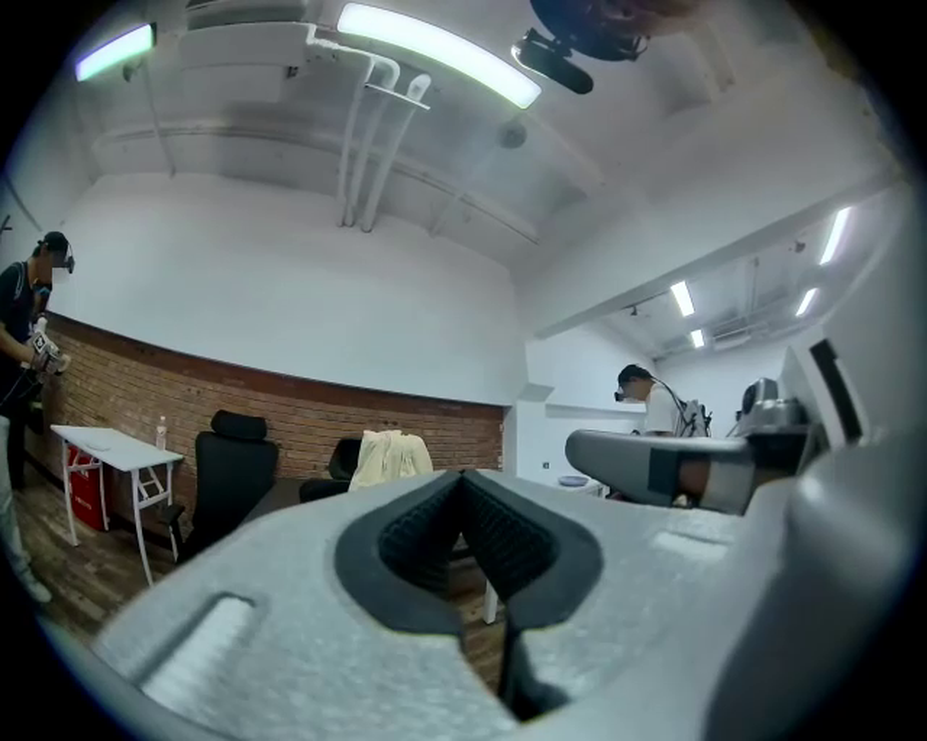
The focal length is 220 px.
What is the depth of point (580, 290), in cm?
173.0
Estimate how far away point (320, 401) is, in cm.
138.1
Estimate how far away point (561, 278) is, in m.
1.909
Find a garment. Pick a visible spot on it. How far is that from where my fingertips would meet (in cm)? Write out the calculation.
Where the fingertips would meet: pixel (477, 468), depth ~ 11.0 cm
Garment: pixel (387, 456), depth ~ 59.0 cm
Ahead = object depth - fingertip depth = 59.0 - 11.0 = 48.0 cm
Right of the fingertips ~ -22.5 cm
Down from the fingertips ~ 20.4 cm
Total distance = sqrt(ahead**2 + right**2 + down**2) = sqrt(48.0**2 + (-22.5)**2 + 20.4**2) = 56.8 cm
